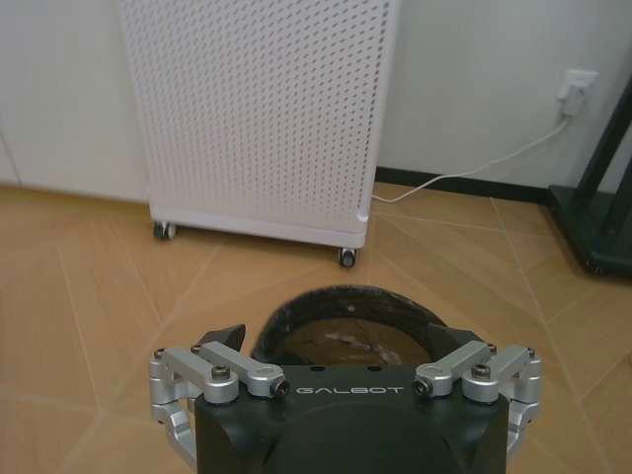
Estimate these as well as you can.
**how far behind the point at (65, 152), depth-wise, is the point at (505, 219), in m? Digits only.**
0.245

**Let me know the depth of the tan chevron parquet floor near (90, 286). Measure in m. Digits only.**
0.893

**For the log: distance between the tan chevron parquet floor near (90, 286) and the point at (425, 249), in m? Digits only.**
0.855

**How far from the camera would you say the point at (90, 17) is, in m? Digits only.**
0.823

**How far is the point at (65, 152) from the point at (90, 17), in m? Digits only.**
0.361

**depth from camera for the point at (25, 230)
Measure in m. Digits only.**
1.058

